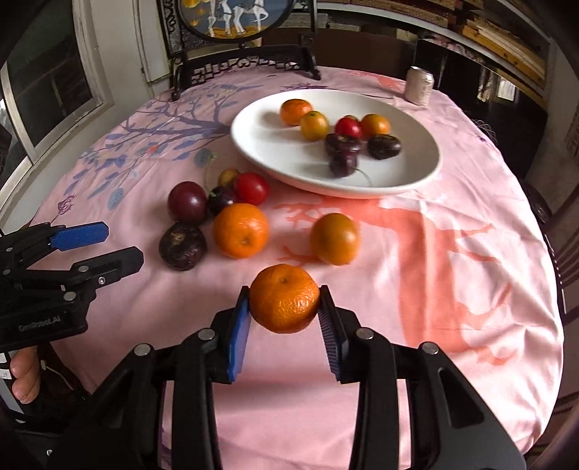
Please work out how wide the big mandarin at (334, 239) is.
(1) 0.9 inches
(2) 1.4 inches
(2)
depth of the big mandarin at (334, 239)
(1) 3.7 inches
(2) 5.7 inches
(2)
how wide is the orange fruit at (284, 296), more than 0.6 inches?
(1) No
(2) Yes
(2)
I need the actual distance from the big mandarin at (334, 239) to the red cherry tomato at (250, 186), not the on-screen one.
(1) 5.8 inches
(2) 3.4 inches
(2)
